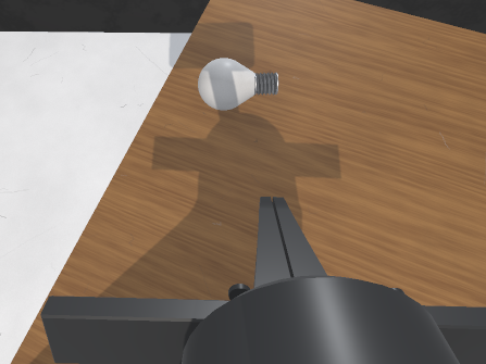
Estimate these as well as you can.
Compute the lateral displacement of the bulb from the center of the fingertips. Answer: 0.8 centimeters to the left
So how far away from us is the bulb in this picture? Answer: 25.0 centimeters
